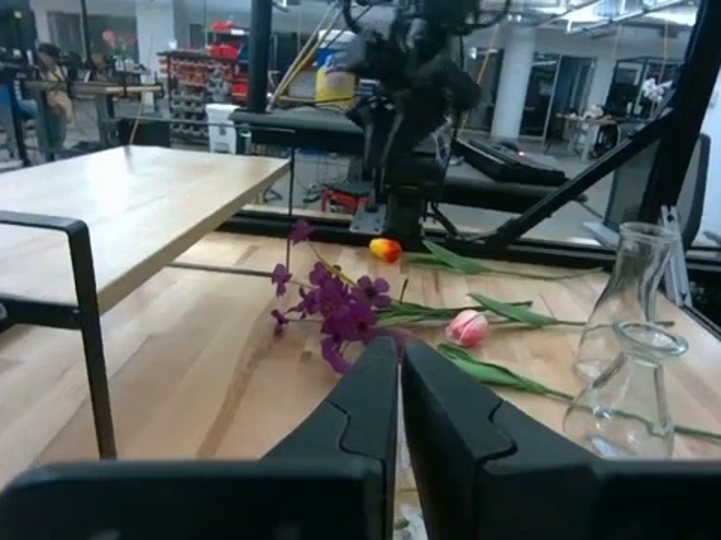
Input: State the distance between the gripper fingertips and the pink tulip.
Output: 15.0 inches.
